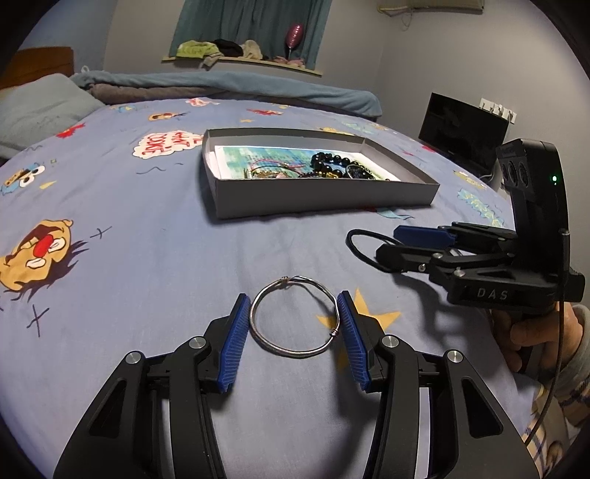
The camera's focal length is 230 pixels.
Q: Which has the larger distance to the camera, the spot at (307,166) or the spot at (366,128)?
A. the spot at (307,166)
B. the spot at (366,128)
A: B. the spot at (366,128)
Q: What's the depth of the spot at (337,192) in this frame?
A. 14 centimetres
B. 20 centimetres
A: B. 20 centimetres
Q: What distance is the spot at (406,199) from the camera at?
A. 51 centimetres
B. 25 centimetres
C. 104 centimetres
A: B. 25 centimetres
Q: Compare the depth of the spot at (370,71) and the spot at (295,90). Which is farther?
A. the spot at (295,90)
B. the spot at (370,71)
A: B. the spot at (370,71)
Q: The spot at (323,243) is how far from the camera?
A. 17 centimetres
B. 7 centimetres
C. 11 centimetres
D. 28 centimetres
A: A. 17 centimetres
Q: What distance separates the spot at (406,199) from the spot at (337,192)?
A. 11 centimetres
B. 18 centimetres
C. 7 centimetres
D. 28 centimetres
A: A. 11 centimetres
